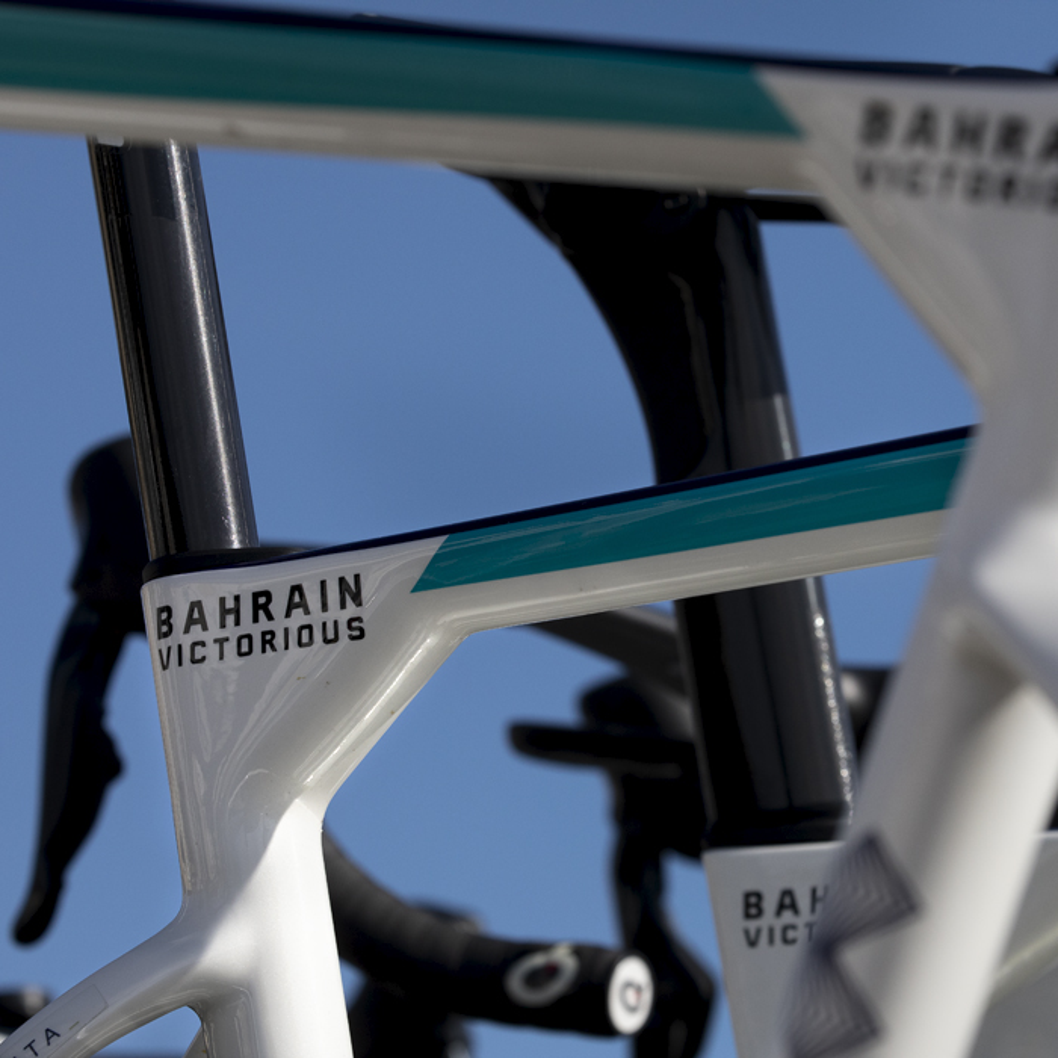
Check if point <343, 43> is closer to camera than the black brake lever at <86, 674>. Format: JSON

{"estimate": true}

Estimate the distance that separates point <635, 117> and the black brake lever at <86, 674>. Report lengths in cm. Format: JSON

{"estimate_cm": 41.2}

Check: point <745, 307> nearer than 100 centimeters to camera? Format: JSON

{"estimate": true}

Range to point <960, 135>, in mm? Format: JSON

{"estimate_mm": 335}

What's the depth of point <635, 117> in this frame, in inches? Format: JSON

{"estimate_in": 13.4}

